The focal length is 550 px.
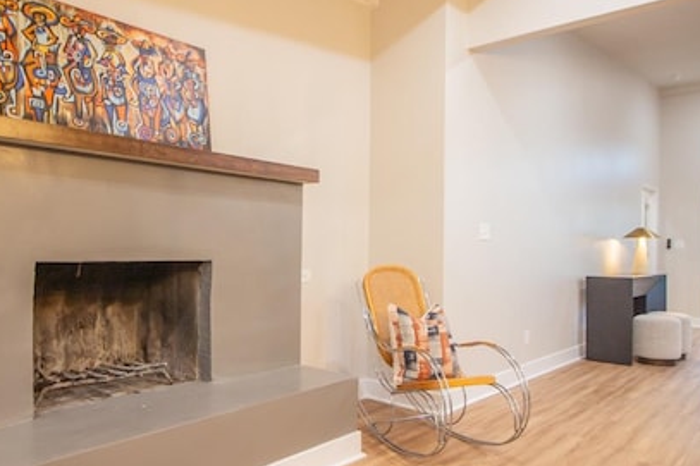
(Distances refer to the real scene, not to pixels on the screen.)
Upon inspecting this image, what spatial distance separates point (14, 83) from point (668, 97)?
9004mm

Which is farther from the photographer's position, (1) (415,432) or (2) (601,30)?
(2) (601,30)

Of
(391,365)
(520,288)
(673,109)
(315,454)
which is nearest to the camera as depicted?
(315,454)

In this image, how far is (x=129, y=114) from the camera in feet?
8.82

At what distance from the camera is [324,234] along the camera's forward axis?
3930mm

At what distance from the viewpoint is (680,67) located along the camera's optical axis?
25.0 feet

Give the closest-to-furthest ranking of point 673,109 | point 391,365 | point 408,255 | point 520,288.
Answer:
point 391,365 < point 408,255 < point 520,288 < point 673,109

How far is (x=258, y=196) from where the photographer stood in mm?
2981

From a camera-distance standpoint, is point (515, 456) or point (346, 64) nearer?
point (515, 456)

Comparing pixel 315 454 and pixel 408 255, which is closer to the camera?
pixel 315 454

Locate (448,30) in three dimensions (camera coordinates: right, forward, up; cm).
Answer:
(66, 401, 138)

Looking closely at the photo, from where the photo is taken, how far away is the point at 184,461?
6.72ft

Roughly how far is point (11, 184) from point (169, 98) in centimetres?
108

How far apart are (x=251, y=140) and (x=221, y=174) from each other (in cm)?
68

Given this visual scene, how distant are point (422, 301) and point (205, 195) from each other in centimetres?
170

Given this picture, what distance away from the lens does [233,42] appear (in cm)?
336

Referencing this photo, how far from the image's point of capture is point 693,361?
19.4ft

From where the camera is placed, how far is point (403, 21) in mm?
4202

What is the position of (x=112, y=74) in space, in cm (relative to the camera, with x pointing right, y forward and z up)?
(-115, 266, 76)

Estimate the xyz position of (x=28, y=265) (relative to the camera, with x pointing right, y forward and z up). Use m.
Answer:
(-1.24, 2.03, -0.13)

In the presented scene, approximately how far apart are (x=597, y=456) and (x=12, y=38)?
3557 mm

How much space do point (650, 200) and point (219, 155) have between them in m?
7.55

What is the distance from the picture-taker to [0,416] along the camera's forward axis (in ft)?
6.29
